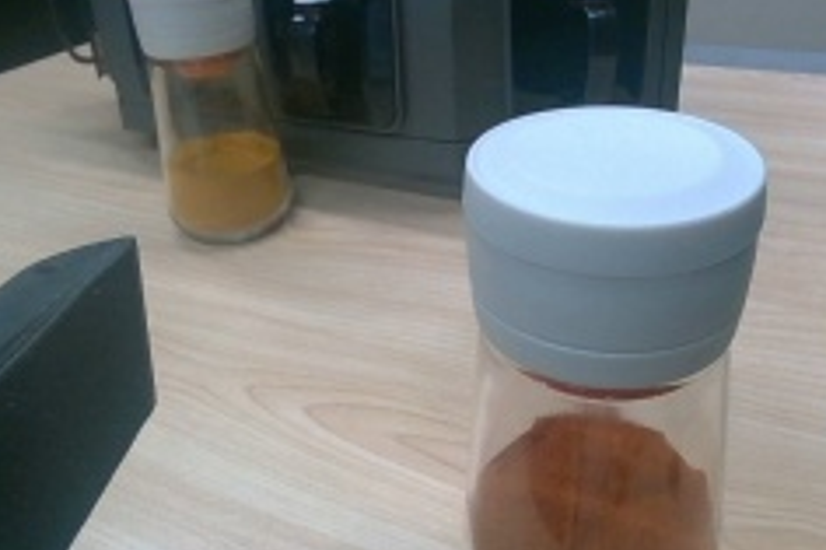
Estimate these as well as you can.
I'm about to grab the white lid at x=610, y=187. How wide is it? 52 mm
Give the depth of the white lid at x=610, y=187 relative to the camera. 141 mm
